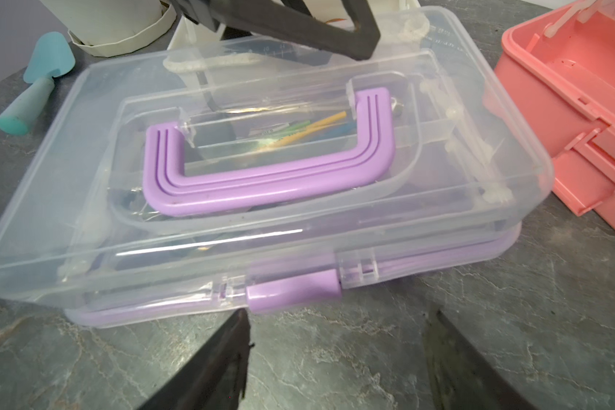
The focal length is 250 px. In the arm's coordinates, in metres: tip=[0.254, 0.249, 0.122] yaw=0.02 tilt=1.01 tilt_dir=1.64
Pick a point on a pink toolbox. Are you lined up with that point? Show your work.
Pink toolbox: at (589, 69)
Where the gripper would land if lowered straight down: (345, 336)
Error right in the image ≈ 0.306 m
Error up in the image ≈ 0.267 m
Image right, in the arm's axes = (cos(yaw), sin(yaw)) = (cos(0.02), sin(0.02)) = (1.000, 0.020)
Image up, in the arm's axes = (-sin(yaw), cos(yaw)) = (-0.020, 1.000)
Move = error right × image right + error up × image up = 0.306 × (1.000, 0.020) + 0.267 × (-0.020, 1.000) = (0.301, 0.273) m
New position = tip + move = (0.254, 0.249) + (0.301, 0.273) = (0.555, 0.522) m
Length of the move = √(0.301² + 0.273²) = 0.406 m
Lined up (within 0.02 m)? 0.406 ≥ 0.02, so no
